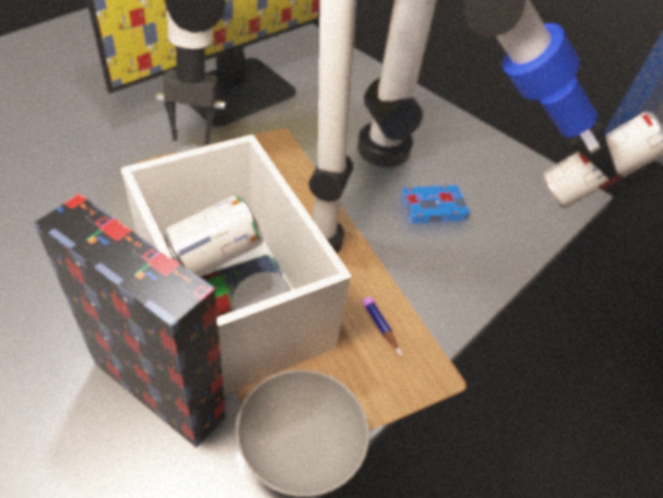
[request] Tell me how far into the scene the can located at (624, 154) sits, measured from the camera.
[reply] ~68.0 cm
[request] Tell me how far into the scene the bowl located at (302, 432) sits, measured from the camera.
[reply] ~73.9 cm
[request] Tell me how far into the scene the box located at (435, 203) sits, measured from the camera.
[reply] ~103.7 cm
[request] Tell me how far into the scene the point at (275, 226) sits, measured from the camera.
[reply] ~87.8 cm
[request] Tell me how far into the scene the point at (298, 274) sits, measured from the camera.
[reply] ~85.3 cm
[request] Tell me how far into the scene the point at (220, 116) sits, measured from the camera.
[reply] ~115.8 cm
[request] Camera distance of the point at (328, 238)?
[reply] ~93.2 cm
